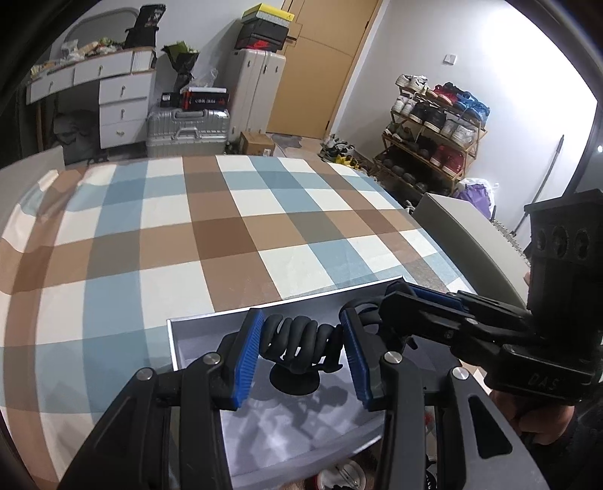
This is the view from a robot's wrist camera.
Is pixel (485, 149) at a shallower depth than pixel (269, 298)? No.
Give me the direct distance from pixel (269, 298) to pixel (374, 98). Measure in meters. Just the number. 2.266
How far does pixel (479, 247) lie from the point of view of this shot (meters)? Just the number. 0.370
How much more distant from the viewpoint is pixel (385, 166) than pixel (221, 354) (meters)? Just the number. 1.461
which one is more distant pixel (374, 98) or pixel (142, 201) pixel (374, 98)
